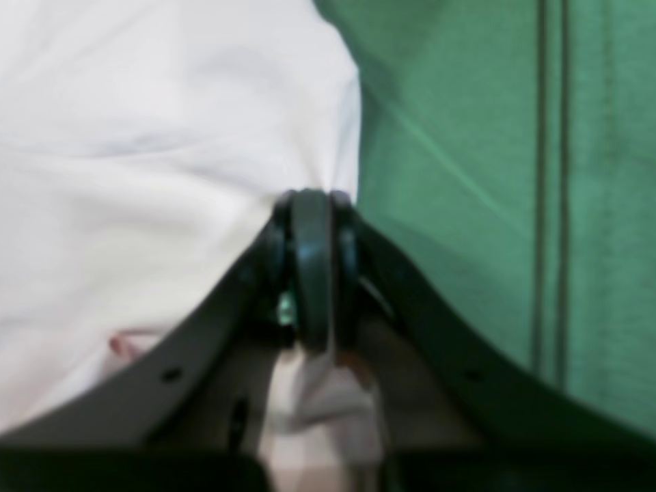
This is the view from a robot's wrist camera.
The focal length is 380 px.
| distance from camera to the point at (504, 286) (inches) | 4.2 |
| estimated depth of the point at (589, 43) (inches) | 4.1 |
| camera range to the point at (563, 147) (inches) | 4.1 |
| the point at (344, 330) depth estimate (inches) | 3.8 |
